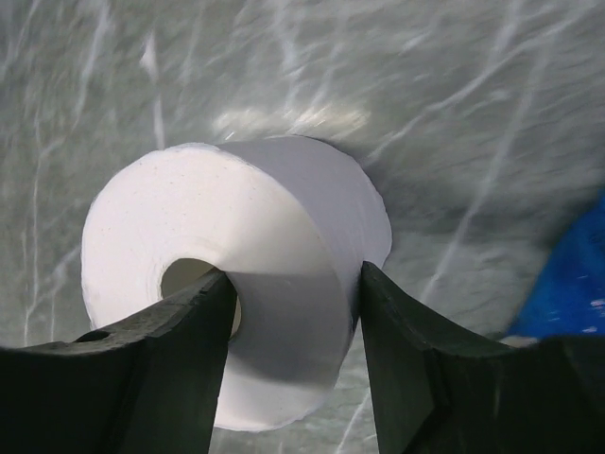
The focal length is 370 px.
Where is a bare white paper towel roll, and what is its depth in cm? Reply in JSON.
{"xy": [285, 213], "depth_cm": 11.4}
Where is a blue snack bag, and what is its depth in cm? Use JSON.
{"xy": [565, 302], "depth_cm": 16.8}
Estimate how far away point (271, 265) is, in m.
0.120
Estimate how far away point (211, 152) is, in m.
0.115
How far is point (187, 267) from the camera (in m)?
0.133
